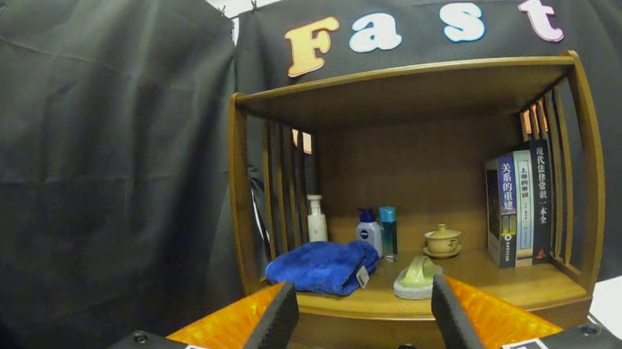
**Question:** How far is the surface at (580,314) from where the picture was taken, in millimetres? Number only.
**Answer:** 237

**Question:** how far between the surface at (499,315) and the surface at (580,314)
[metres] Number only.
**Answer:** 0.385

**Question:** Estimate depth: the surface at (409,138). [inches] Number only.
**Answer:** 27.9

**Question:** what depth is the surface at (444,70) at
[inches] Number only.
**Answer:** 14.2

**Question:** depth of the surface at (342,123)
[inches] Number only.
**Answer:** 27.5

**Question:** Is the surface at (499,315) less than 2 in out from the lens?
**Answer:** No

